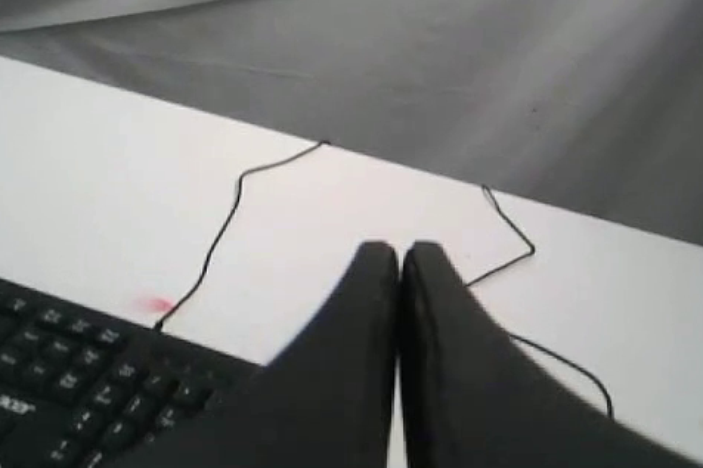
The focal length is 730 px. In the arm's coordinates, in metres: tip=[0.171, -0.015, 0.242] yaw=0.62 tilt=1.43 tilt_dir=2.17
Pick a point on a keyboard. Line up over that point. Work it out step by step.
Keyboard: pixel (42, 386)
Going straight down, the gripper lands: below the image
Gap right in the image: about -0.146 m
Gap up in the image: about 0.198 m
Image right, in the arm's axes = (cos(yaw), sin(yaw)) = (cos(0.62), sin(0.62)) = (0.814, 0.581)
Image up, in the arm's axes = (-sin(yaw), cos(yaw)) = (-0.581, 0.814)
Move = gap right * image right + gap up * image up = -0.146 * (0.814, 0.581) + 0.198 * (-0.581, 0.814) = (-0.234, 0.076) m
Goal = tip + move = (0.171, -0.015) + (-0.234, 0.076) = (-0.063, 0.061) m
Length of the move = sqrt((-0.234)^2 + 0.076^2) = 0.246 m
Lined up before the move (within 0.02 m)? 0.246 >= 0.02, so no
